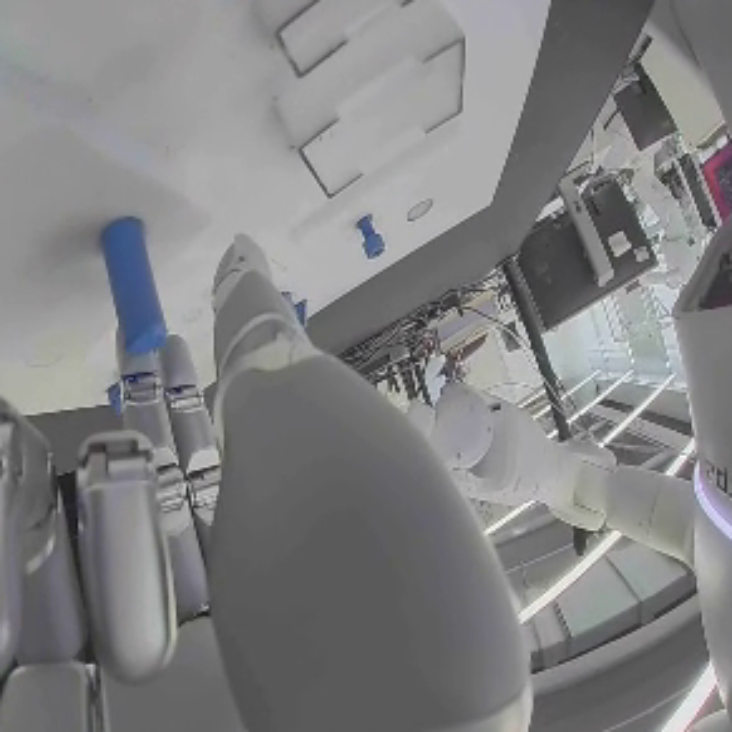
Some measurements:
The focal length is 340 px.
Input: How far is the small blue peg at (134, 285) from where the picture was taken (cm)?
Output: Roughly 9.3 centimeters.
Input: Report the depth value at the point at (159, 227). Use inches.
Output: The camera is 4.8 inches from the point at (159, 227).
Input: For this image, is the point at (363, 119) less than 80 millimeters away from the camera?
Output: Nope.
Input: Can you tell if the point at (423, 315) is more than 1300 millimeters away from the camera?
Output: Nope.
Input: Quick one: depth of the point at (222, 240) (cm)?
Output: Depth: 15.8 centimeters.
